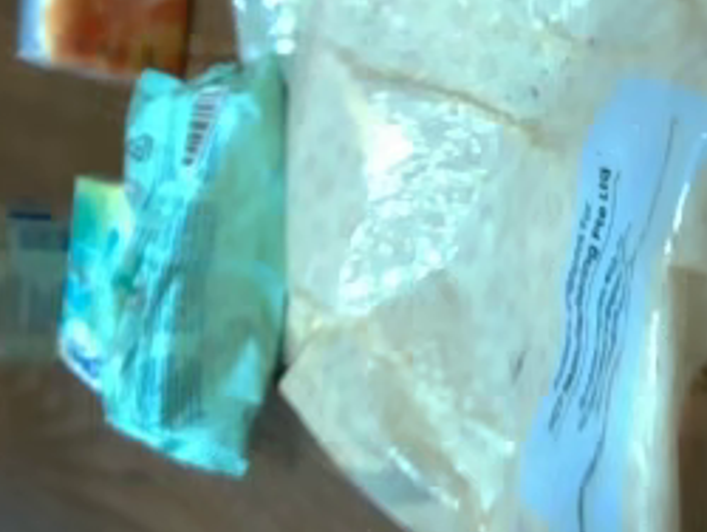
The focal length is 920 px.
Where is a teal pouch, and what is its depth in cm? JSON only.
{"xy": [176, 275], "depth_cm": 26.3}
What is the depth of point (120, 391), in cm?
27.9
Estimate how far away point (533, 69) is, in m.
0.160
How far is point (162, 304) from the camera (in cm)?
26.5
